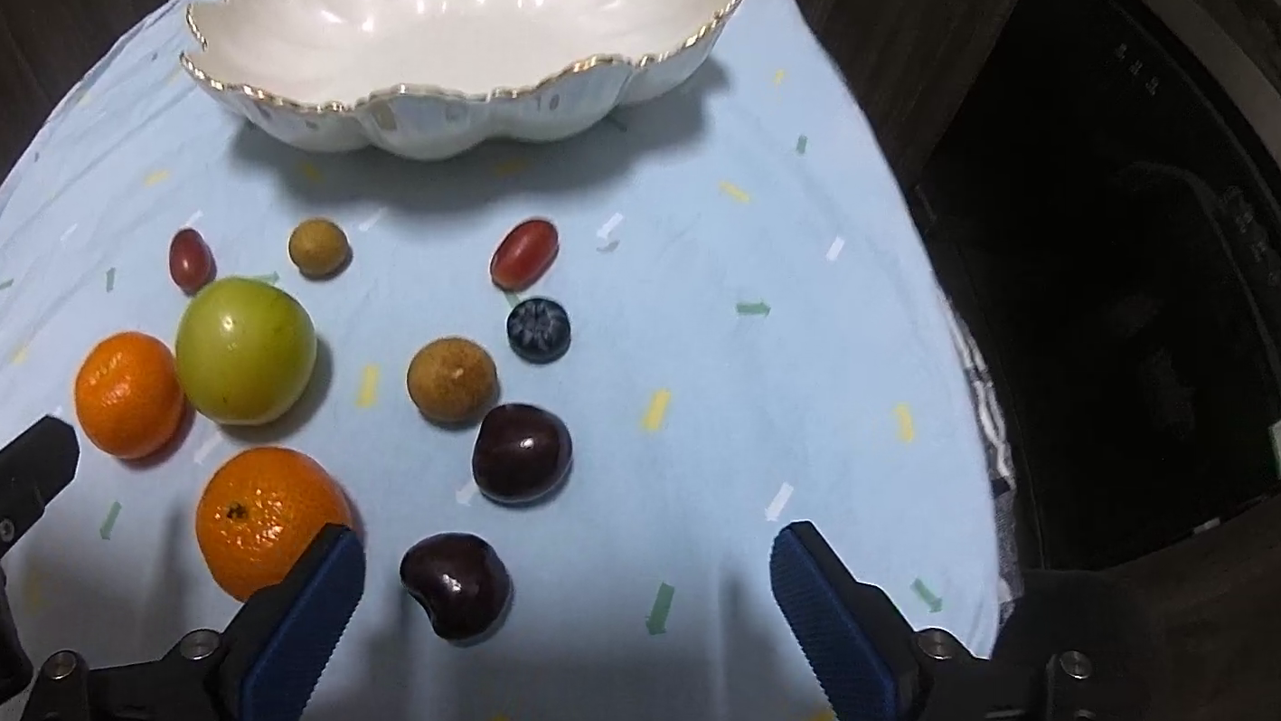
Between the green apple and the blueberry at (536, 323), which is tinier in actual size?
blueberry
I need the green apple at the blueberry. Do I move it left or right in the picture?
right
How do I get the green apple at (244, 339) to the location of the white scalloped bowl at (415, 29)? Answer in camera directions: left/right, up/down, forward/back. Answer in mm. Count left and down and forward as positive.
(-4, -197, 137)
